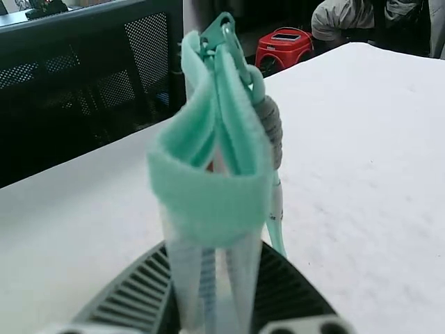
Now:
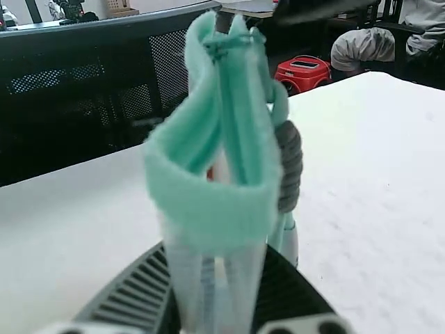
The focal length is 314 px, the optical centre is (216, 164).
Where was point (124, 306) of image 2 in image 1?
on the gripper
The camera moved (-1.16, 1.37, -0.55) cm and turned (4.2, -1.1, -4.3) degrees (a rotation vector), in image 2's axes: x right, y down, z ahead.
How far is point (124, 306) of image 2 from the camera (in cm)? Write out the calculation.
In image 1: it moves with the camera, so can't triangulate
Depth by eye ≈ 11.7 cm
